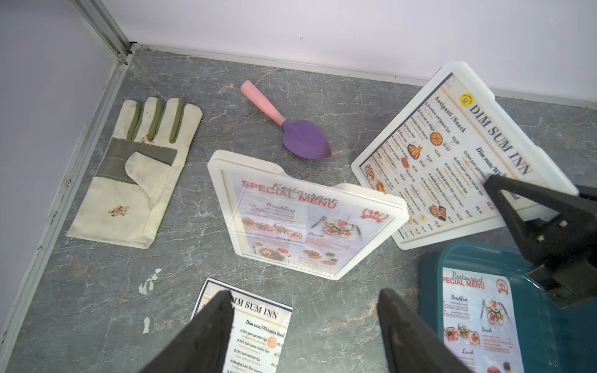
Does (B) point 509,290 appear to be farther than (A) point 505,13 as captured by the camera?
No

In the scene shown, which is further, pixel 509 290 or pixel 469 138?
pixel 509 290

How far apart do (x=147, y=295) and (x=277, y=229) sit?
244 mm

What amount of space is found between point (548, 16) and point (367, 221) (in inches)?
21.39

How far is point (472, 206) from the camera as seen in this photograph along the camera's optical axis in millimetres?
243

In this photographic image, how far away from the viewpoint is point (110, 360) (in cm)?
28.7

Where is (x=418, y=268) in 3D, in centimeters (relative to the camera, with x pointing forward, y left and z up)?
(36.0, -20.3, -13.7)

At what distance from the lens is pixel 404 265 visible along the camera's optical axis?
0.360m

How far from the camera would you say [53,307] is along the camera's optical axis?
0.300 metres

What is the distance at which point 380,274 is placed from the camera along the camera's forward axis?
1.154 ft

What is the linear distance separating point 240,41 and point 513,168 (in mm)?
509

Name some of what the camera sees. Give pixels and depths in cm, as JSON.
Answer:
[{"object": "SPECIAL MENU holder", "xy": [307, 220], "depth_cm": 20.8}, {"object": "work glove", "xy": [136, 174], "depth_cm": 35.9}, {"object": "purple trowel", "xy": [300, 139], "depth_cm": 40.9}, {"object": "loose DIM SUM INN sheet", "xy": [258, 323], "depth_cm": 31.3}]

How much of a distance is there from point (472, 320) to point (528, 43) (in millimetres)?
516

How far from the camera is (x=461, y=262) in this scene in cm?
35.2

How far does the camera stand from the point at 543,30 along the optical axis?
40.3 centimetres

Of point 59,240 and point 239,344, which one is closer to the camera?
point 239,344

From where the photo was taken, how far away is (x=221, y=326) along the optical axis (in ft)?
0.275

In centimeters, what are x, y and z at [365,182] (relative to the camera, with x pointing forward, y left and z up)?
(37.9, -11.6, 0.2)
